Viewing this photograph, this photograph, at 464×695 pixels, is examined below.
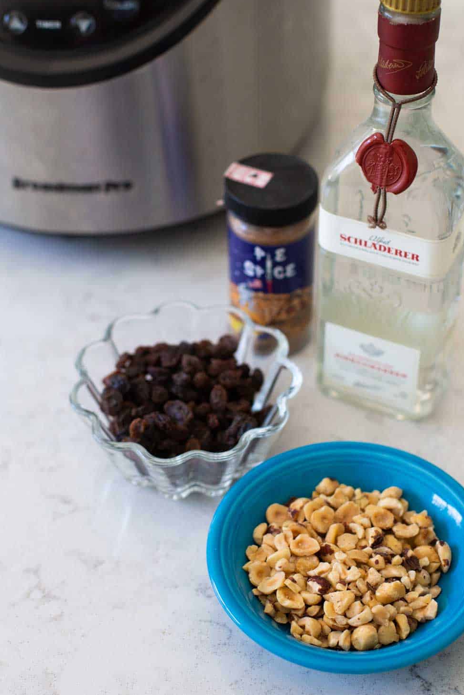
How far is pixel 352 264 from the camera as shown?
0.71 meters

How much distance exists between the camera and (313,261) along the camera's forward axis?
2.68ft

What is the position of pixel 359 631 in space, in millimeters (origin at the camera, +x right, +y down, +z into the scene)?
(81, 181, 577)

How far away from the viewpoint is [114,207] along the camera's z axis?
0.89 meters

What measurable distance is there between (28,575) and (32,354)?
244mm

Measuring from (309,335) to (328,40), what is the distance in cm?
39

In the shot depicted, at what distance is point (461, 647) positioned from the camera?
2.00 ft

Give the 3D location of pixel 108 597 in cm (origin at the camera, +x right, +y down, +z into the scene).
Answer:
(-9, 18, 65)

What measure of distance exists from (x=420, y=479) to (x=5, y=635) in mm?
318

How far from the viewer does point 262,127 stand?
2.96 ft

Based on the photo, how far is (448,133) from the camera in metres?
1.07

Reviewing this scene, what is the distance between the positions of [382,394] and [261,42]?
35cm

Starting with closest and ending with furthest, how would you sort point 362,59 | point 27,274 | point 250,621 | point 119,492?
point 250,621, point 119,492, point 27,274, point 362,59

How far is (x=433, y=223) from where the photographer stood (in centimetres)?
65

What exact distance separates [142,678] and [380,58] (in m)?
0.44

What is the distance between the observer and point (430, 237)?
653mm

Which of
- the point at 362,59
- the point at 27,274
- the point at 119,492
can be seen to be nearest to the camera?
the point at 119,492

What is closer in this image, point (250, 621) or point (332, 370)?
point (250, 621)

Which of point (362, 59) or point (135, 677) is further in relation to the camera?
point (362, 59)

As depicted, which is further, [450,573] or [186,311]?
[186,311]

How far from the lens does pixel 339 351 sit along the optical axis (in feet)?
2.49

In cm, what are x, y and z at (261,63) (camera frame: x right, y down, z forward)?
(3, -28, 86)

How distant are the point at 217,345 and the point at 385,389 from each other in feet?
0.49
